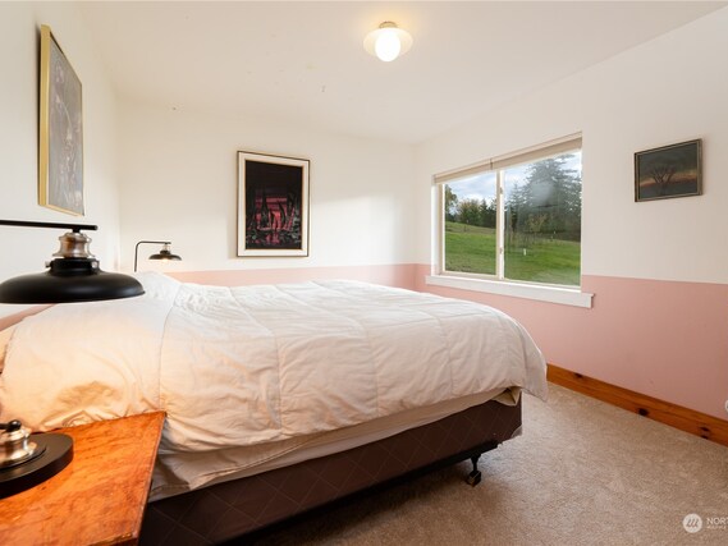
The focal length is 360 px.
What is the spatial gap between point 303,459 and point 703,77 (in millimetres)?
2989

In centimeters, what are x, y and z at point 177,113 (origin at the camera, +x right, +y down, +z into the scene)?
(-177, -152, 341)

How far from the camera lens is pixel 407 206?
4.67m

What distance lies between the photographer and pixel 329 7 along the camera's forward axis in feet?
6.56

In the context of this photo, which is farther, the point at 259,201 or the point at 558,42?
the point at 259,201

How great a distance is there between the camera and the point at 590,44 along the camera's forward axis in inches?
92.6

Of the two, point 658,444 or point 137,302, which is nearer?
point 137,302

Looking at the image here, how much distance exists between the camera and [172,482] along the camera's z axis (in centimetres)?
106

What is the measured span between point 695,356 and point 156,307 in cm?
294

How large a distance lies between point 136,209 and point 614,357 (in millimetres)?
4123

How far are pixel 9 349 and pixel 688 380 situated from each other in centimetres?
321

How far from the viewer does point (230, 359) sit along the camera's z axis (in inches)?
44.6

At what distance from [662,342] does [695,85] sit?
1.59 metres

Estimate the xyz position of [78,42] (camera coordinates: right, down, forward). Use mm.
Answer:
(-1599, -1291, 2023)

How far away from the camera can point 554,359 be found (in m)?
2.98

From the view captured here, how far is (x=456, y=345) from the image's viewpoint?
4.98 feet

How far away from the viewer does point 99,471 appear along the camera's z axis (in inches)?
28.9

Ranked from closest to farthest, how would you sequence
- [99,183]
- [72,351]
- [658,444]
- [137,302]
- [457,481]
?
[72,351]
[137,302]
[457,481]
[658,444]
[99,183]

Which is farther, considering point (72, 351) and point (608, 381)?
point (608, 381)

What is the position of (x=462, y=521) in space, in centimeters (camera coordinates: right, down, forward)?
(41, 102, 146)

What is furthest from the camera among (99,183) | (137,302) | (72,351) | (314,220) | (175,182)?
(314,220)

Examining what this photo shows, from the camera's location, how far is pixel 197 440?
3.37ft

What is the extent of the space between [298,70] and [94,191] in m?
1.64
